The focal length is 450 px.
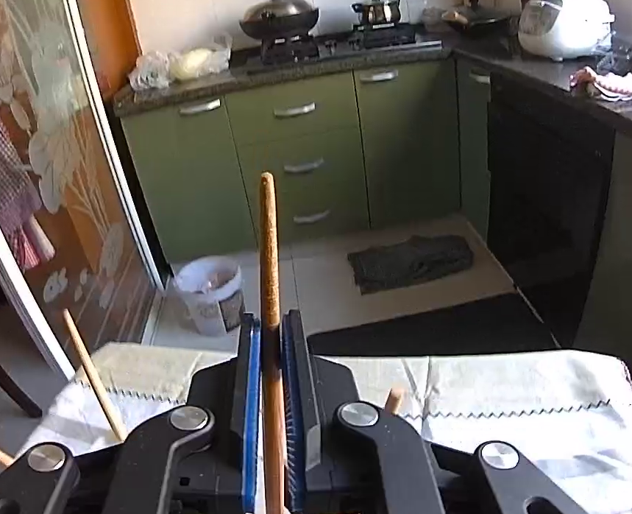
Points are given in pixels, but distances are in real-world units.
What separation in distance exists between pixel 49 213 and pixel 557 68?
1.450 meters

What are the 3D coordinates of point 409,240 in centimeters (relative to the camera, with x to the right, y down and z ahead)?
(39.6, -6.6, 189.4)

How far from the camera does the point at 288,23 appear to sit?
156.1 cm

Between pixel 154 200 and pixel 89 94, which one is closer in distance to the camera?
pixel 89 94

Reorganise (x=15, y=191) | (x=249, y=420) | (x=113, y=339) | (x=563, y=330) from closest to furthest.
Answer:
(x=249, y=420), (x=15, y=191), (x=563, y=330), (x=113, y=339)

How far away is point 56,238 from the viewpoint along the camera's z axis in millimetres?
1035

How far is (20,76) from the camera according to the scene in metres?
0.900

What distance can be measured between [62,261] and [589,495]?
1.187m

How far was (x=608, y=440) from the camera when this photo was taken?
322 millimetres

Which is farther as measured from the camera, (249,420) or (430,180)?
(430,180)

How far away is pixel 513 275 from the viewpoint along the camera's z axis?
1502mm

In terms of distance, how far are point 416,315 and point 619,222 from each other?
82.1 centimetres

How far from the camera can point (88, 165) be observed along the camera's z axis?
1.296 m

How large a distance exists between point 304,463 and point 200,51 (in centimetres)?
189.2

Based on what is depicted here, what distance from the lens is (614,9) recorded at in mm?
1166

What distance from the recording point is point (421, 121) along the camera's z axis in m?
1.651

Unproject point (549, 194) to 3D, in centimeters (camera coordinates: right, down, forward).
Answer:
(65.0, -15.9, 112.6)

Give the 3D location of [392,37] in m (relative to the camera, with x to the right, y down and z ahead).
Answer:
(0.325, -0.862, 1.647)

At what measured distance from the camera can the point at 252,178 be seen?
1.712 meters

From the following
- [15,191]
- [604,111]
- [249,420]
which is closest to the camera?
[249,420]

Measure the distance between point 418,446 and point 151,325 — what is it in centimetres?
171.1

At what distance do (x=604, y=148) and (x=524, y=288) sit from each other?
69.0 centimetres

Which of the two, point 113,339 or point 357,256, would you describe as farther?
point 357,256
